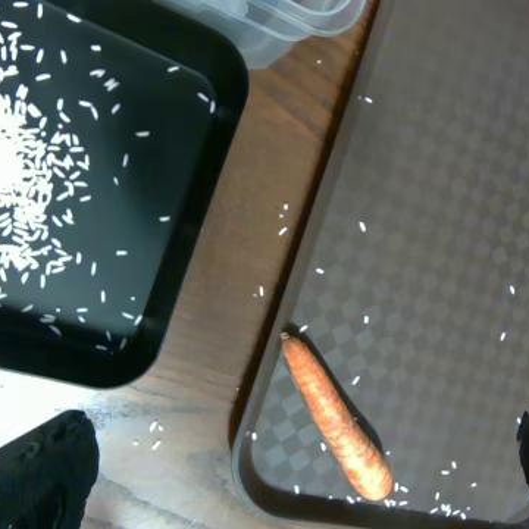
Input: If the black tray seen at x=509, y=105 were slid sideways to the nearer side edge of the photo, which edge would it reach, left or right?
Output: right
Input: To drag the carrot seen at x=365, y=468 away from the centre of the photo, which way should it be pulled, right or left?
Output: right
